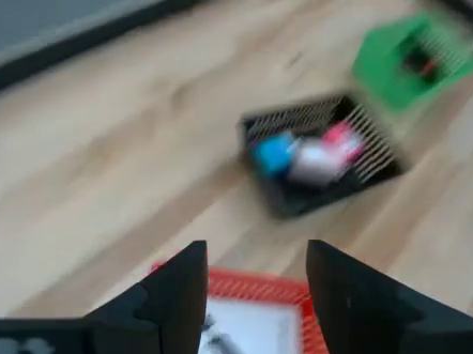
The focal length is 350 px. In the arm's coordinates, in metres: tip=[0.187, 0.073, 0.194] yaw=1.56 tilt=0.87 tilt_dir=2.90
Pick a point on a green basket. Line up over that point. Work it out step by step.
Green basket: pixel (409, 58)
Spot straight below the gripper: (175, 334)
Gap right in the image ≈ 0.268 m
Gap up in the image ≈ 0.332 m
Image right, in the arm's axes = (cos(yaw), sin(yaw)) = (cos(1.56), sin(1.56)) = (0.011, 1.000)
Image up, in the arm's axes = (-sin(yaw), cos(yaw)) = (-1.000, 0.011)
Move = gap right × image right + gap up × image up = 0.268 × (0.011, 1.000) + 0.332 × (-1.000, 0.011) = (-0.329, 0.272) m
Target = tip + move = (0.187, 0.073) + (-0.329, 0.272) = (-0.142, 0.345) m
Distance to move = √((-0.329)² + 0.272²) = 0.427 m
Lined up before the move (within 0.02 m)? 0.427 ≥ 0.02, so no
